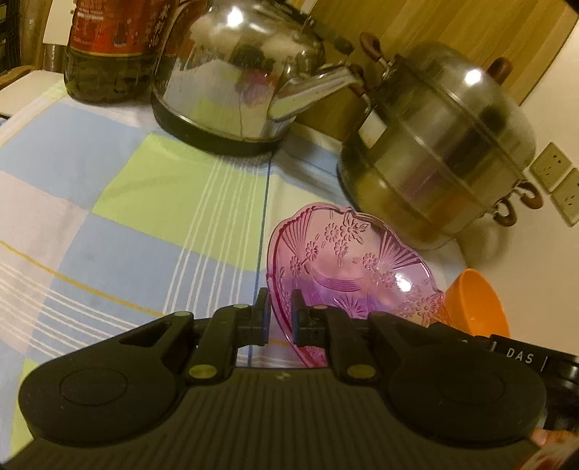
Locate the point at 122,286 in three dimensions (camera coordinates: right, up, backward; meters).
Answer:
(-0.133, -0.046, -0.193)

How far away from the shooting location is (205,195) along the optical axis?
0.292 metres

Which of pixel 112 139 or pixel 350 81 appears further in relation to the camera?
pixel 112 139

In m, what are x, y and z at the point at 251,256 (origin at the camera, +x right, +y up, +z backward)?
(-0.032, -0.025, -0.272)

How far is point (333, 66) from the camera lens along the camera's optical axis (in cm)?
23.4

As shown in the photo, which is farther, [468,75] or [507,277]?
[507,277]

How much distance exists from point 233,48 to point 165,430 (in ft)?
1.082

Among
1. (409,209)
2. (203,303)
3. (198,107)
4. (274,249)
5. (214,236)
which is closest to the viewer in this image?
(274,249)

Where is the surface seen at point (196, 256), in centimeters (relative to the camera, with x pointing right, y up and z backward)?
(-8.1, -2.4, -24.4)

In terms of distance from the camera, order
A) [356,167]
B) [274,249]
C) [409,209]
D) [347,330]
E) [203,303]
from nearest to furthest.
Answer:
[347,330]
[274,249]
[203,303]
[409,209]
[356,167]

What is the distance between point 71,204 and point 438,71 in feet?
1.407

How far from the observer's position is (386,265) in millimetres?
239

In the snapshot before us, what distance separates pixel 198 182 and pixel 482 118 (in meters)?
0.347

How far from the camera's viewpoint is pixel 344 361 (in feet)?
0.212

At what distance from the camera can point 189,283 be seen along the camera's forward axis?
0.225 meters

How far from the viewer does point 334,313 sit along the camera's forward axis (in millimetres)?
101

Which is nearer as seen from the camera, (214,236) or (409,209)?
(214,236)

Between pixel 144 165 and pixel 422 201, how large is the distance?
13.78 inches

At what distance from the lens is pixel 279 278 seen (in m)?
0.184

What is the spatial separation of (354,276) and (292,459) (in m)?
0.206

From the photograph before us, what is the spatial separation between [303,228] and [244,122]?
0.582ft

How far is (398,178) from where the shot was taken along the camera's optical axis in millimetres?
329

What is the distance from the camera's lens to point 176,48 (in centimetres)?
25.6
